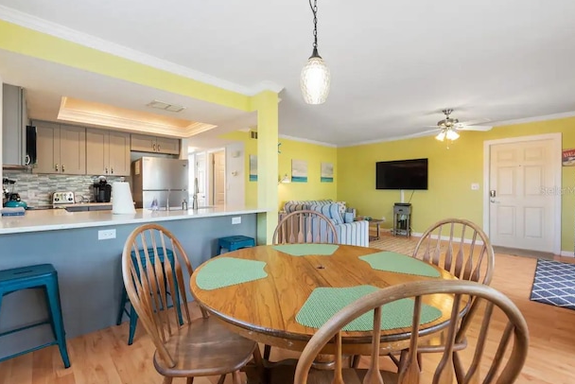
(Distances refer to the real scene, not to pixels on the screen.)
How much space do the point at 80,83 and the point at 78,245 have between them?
1.39 metres

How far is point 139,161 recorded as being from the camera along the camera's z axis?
448 centimetres

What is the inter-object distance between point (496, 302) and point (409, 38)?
2.29 metres

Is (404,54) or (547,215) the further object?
(547,215)

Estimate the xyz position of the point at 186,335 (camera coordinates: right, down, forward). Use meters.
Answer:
(-0.46, 0.65, 1.25)

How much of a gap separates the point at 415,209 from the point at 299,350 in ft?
20.3

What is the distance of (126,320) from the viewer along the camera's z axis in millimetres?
2308

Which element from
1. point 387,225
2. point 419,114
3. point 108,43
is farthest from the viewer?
point 387,225

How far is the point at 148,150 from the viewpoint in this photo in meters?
4.71

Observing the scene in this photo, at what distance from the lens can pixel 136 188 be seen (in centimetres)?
457

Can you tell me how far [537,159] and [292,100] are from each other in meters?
4.38

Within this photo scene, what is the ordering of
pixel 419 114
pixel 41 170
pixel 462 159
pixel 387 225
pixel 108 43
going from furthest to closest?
pixel 387 225 > pixel 462 159 > pixel 419 114 > pixel 41 170 > pixel 108 43

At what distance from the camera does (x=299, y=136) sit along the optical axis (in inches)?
255

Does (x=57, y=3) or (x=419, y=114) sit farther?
(x=419, y=114)

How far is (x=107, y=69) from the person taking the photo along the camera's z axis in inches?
87.1

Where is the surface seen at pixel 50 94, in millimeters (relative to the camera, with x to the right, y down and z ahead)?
(-2332, -964, 2658)

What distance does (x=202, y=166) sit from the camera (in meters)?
6.95

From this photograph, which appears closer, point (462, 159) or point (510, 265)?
point (510, 265)

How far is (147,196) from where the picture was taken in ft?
14.5

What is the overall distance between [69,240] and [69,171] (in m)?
2.65

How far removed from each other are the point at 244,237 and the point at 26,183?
345cm

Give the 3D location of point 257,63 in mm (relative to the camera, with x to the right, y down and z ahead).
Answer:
(-285, -1224, 2598)

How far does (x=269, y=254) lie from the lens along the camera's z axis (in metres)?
1.57
